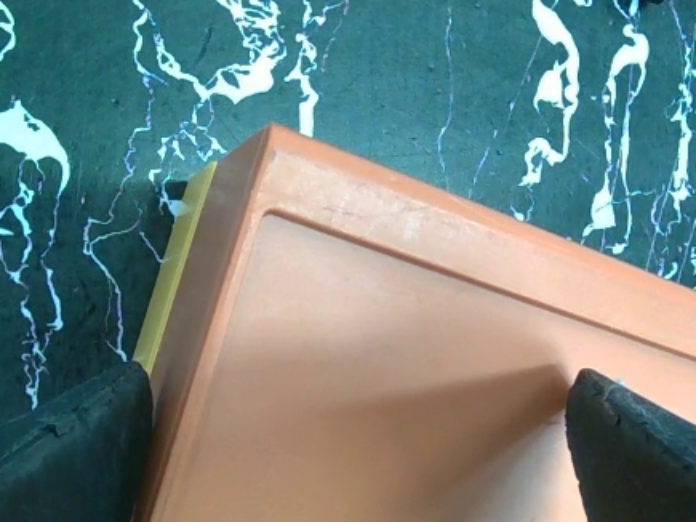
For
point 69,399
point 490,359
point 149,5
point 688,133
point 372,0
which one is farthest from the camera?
point 688,133

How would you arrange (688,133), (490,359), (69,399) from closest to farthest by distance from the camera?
1. (69,399)
2. (490,359)
3. (688,133)

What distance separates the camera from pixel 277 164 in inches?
4.82

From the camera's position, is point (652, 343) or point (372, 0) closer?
point (652, 343)

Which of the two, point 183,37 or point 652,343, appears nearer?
point 652,343

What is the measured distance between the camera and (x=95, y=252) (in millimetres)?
253

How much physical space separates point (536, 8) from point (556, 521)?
23.2cm

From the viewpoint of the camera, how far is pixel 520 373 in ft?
0.47

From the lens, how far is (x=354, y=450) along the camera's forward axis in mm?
135

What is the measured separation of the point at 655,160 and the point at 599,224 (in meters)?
0.04

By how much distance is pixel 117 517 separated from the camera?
4.95 inches

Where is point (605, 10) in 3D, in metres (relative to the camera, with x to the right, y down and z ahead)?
(0.118, -0.114, 0.317)

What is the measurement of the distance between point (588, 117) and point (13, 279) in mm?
249

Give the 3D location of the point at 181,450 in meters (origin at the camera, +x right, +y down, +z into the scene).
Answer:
(-0.030, 0.034, 0.124)

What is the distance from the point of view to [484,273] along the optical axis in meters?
0.14

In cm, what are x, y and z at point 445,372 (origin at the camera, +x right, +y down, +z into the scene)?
(2.0, 2.3, 13.9)

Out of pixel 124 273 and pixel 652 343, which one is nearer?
pixel 652 343

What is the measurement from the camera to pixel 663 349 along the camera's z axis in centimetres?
15.4

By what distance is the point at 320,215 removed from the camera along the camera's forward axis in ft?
0.41

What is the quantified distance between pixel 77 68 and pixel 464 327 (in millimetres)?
180

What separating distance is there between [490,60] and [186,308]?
20.8 centimetres

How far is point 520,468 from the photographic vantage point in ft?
0.48

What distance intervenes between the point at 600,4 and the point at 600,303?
221mm
